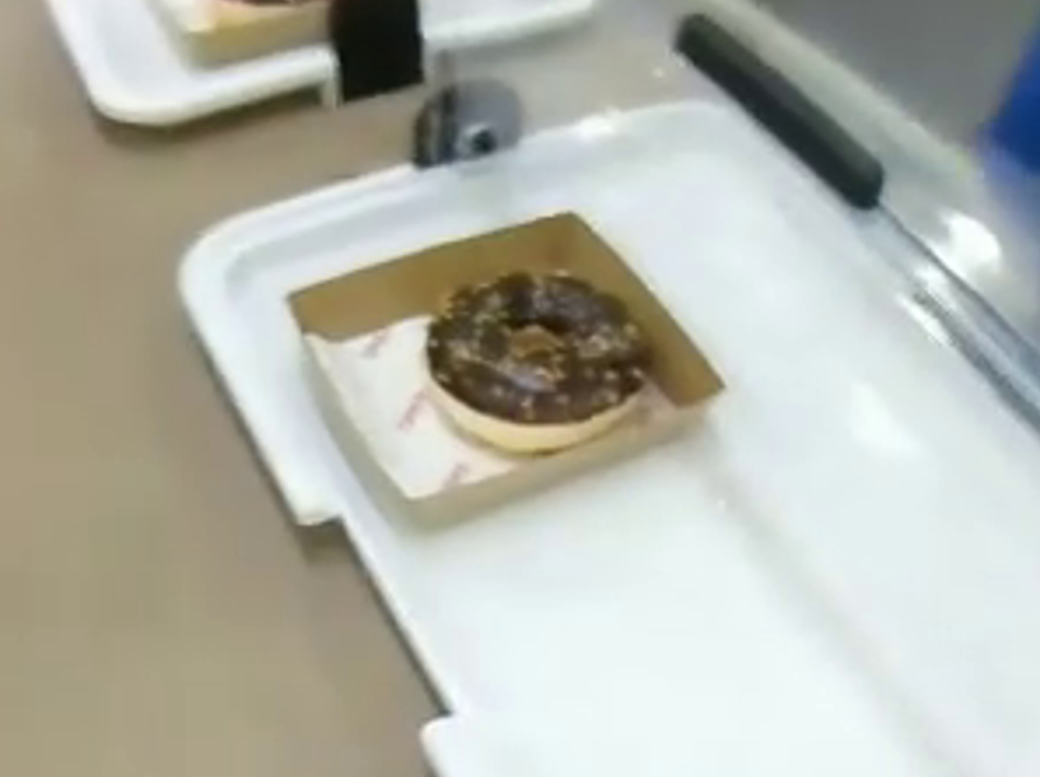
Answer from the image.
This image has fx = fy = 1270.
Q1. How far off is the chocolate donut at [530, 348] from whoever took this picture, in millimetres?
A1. ~508 millimetres

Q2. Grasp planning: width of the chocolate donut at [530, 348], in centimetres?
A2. ~9.0 centimetres

